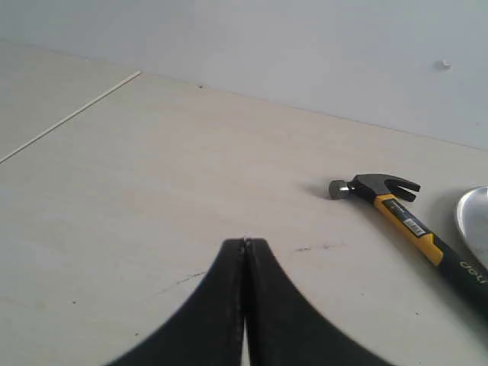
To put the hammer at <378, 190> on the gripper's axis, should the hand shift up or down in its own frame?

Down.

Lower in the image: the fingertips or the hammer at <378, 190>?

The fingertips.

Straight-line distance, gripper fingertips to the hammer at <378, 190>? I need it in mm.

373 mm.

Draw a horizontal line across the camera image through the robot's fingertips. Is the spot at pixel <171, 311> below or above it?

Below.

